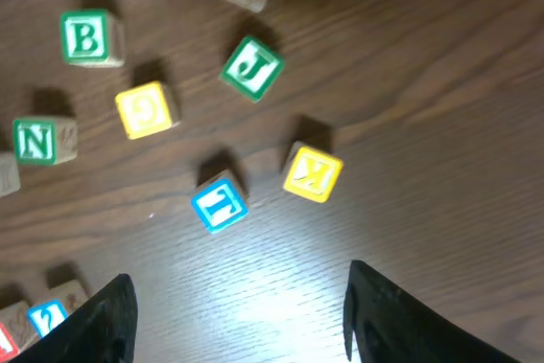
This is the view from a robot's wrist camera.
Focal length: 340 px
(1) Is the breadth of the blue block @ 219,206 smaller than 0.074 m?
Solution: yes
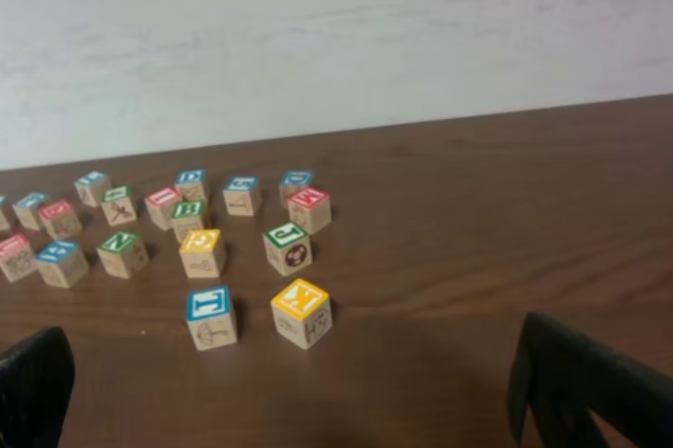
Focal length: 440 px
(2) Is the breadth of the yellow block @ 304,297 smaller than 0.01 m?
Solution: no
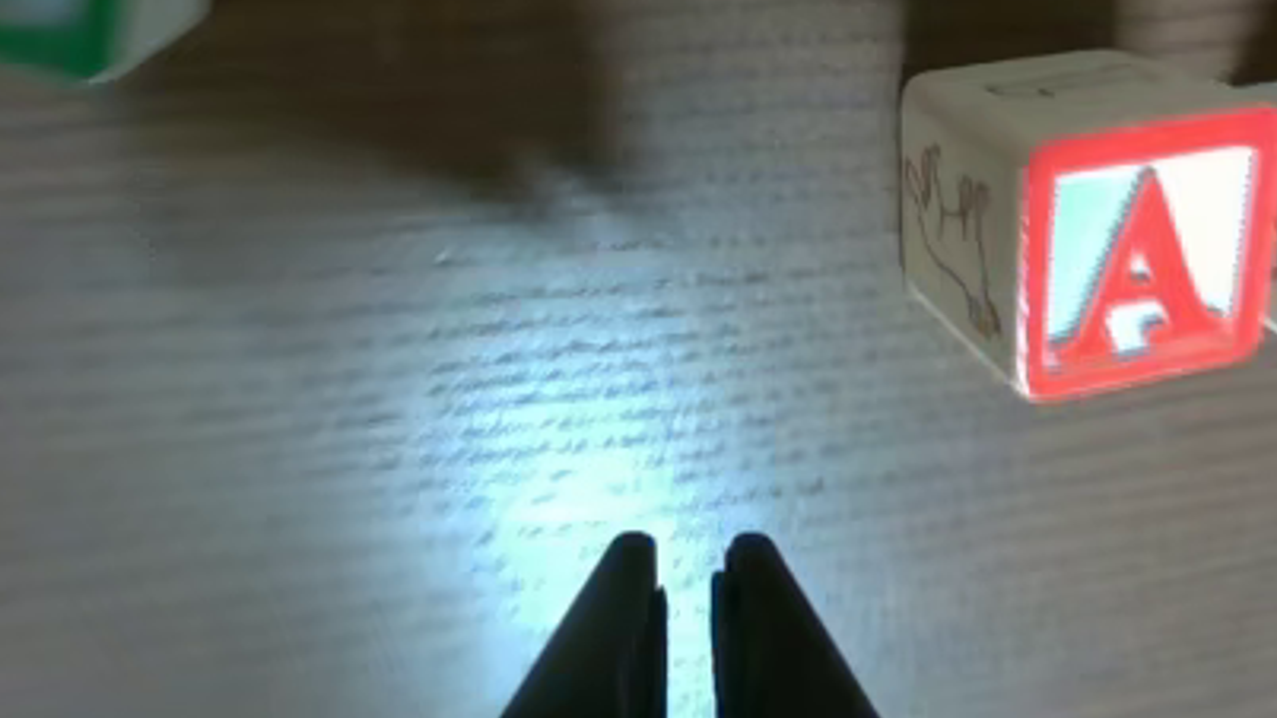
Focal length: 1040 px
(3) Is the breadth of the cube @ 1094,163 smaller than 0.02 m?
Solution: no
